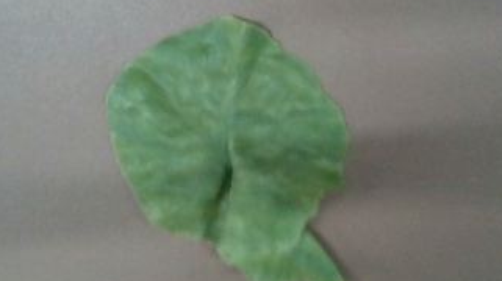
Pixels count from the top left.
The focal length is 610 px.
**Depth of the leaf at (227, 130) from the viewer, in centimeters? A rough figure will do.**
The camera is 29 centimeters from the leaf at (227, 130).

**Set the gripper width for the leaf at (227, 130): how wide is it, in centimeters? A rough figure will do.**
About 11 centimeters.

